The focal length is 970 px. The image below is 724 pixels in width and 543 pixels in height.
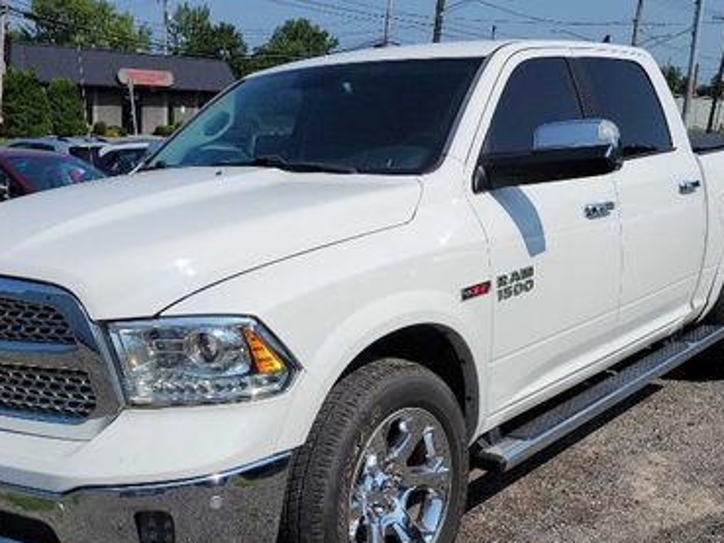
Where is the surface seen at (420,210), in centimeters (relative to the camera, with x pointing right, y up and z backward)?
(20, 20, -327)

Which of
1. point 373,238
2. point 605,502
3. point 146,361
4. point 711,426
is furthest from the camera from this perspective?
point 711,426

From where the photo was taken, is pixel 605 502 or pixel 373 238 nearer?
pixel 373 238

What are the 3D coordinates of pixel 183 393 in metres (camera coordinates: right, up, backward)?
(-0.48, -0.32, -2.58)

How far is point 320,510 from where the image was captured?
108 inches

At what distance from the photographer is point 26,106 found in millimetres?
42273

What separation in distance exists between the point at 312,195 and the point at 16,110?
42113mm

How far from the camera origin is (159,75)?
194 ft

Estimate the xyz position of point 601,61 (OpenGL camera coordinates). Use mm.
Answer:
(1148, 1005, -4752)

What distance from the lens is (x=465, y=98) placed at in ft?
12.2

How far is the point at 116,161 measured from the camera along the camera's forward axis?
1614 cm

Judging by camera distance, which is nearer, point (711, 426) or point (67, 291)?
point (67, 291)

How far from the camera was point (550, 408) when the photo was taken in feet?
14.5

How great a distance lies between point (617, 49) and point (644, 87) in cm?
25

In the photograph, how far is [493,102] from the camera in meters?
3.76

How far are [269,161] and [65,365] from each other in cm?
153

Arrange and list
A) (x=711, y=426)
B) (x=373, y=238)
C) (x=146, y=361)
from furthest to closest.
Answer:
(x=711, y=426), (x=373, y=238), (x=146, y=361)

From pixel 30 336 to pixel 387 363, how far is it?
3.56 ft

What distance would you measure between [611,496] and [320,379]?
2.08m

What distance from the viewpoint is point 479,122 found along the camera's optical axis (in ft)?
12.0

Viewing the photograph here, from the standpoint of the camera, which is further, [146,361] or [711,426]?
[711,426]

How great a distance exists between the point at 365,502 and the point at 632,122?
2.69 metres

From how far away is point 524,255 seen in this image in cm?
363
